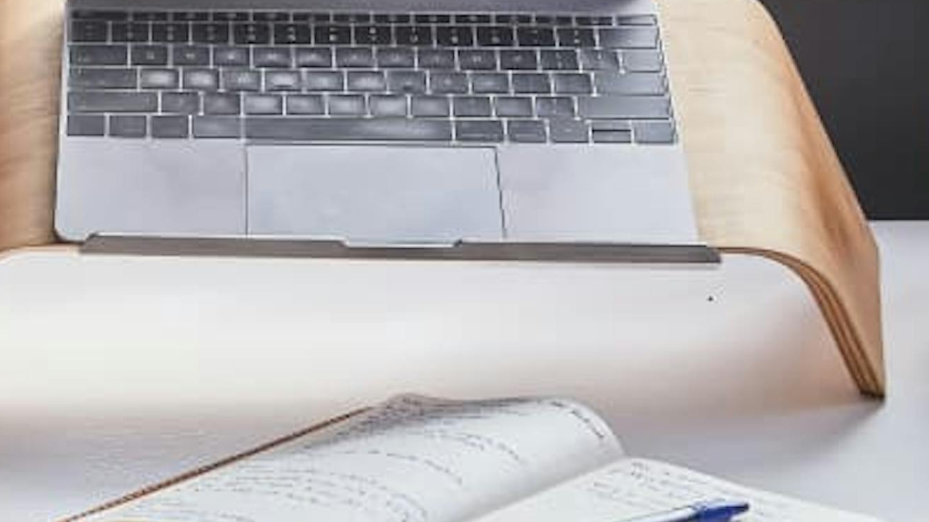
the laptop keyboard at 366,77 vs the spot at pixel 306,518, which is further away the laptop keyboard at 366,77
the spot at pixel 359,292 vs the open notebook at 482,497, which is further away the spot at pixel 359,292
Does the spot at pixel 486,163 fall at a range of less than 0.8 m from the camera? no
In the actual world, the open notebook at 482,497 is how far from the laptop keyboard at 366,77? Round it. 26 cm
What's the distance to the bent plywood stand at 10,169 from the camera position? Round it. 170 cm
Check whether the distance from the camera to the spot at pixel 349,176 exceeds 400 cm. no
